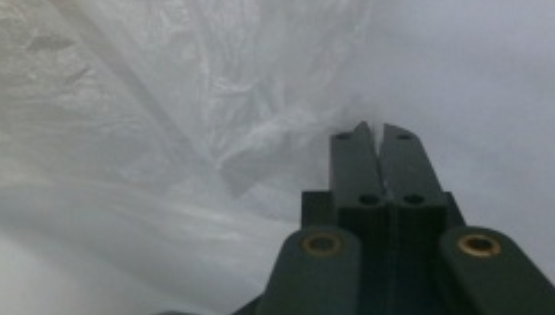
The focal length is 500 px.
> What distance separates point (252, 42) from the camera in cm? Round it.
Approx. 16 cm
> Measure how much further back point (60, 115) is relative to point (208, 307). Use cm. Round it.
Approx. 5 cm
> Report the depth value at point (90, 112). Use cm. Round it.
Approx. 17 cm
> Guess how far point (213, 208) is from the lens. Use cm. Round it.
Approx. 14 cm
